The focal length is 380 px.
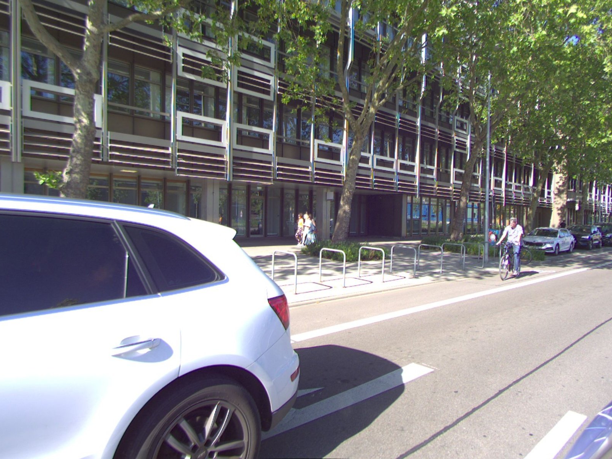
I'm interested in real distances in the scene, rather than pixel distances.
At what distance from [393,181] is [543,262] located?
11.8 m

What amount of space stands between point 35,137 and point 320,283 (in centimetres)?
1115

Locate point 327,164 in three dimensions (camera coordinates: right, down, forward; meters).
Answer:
(1.16, -3.39, 20.62)

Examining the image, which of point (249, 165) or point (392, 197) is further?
point (392, 197)

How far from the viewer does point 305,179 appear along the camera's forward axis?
64.1 ft

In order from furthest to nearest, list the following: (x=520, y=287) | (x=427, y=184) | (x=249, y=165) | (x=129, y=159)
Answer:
(x=427, y=184), (x=249, y=165), (x=129, y=159), (x=520, y=287)

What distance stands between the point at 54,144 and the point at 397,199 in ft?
69.7

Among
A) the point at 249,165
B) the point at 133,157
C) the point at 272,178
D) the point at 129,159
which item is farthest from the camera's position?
the point at 272,178

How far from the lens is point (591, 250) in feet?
75.7

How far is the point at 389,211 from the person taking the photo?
92.2 feet

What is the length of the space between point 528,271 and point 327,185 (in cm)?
1233

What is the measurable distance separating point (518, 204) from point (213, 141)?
122 ft

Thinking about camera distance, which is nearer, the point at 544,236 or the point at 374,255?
the point at 374,255

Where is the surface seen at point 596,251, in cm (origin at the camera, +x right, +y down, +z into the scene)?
(1677, 125, 2196)

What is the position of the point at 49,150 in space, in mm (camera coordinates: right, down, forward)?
(-8925, -2642, 13163)

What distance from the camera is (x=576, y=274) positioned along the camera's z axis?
39.6 ft

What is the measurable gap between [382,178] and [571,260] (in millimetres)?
10708

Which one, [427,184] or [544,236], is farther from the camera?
[427,184]

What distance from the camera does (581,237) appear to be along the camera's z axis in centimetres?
2490

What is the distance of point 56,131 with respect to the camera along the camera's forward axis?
42.3 ft

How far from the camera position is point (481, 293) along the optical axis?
27.6ft

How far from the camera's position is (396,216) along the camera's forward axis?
27617mm

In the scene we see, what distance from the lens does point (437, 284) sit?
32.0ft
